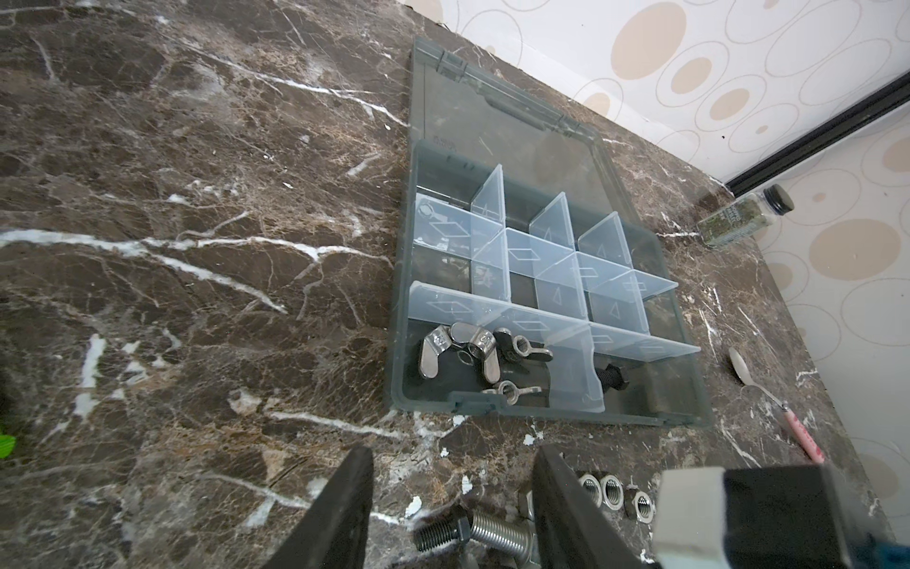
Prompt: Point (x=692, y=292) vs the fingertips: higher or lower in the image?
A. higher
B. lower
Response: A.

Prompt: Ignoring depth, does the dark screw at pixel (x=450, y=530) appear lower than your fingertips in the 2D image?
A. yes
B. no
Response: A.

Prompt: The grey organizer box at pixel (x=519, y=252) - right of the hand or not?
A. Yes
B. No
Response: A.

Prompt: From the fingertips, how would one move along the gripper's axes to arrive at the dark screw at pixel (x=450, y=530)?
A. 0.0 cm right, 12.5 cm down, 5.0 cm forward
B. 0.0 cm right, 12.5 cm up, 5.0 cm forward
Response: A.

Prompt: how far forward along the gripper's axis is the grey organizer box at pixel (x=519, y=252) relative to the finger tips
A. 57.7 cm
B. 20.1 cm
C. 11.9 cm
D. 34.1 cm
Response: B.

